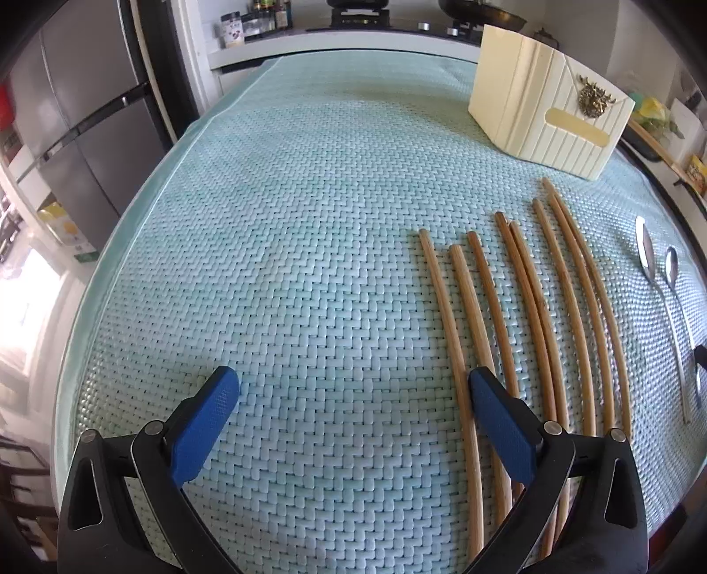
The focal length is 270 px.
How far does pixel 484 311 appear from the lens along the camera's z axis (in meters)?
0.127

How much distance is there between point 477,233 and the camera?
15.4 cm

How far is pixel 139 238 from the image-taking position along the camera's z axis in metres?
0.160

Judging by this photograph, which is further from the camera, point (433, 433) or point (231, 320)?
point (231, 320)

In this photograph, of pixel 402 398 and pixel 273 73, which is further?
pixel 273 73

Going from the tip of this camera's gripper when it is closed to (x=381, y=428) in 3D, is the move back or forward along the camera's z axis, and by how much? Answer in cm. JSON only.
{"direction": "back", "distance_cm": 3.0}

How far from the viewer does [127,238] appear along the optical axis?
0.526 ft

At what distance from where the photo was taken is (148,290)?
0.136m

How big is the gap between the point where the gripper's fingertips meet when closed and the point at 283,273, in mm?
58

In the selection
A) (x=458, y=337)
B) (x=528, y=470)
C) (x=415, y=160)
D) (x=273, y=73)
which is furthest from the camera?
(x=273, y=73)

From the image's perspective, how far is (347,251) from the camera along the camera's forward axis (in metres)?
0.147

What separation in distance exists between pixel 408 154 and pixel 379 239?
9.9 cm

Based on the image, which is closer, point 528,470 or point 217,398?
point 528,470

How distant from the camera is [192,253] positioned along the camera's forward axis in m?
0.149

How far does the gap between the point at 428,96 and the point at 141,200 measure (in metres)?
0.355

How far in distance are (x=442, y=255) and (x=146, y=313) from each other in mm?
174

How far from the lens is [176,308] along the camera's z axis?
129 millimetres

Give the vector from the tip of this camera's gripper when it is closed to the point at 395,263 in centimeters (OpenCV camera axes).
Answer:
(2.4, -5.0, 1.2)

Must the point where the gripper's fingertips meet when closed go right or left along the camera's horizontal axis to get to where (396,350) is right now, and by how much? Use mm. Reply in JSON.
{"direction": "right", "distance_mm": 20}

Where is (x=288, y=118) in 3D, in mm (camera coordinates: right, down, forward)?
(-66, -183, 241)

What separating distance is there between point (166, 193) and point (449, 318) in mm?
236

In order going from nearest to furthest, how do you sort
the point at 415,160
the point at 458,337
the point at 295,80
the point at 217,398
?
the point at 217,398 → the point at 458,337 → the point at 415,160 → the point at 295,80

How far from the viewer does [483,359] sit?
0.368 ft

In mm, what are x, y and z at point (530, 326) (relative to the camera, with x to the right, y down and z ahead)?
(94, 18, 121)

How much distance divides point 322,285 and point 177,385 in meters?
0.090

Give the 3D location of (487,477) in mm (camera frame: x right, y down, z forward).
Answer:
(58, 78, 85)

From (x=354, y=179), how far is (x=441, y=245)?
0.258 ft
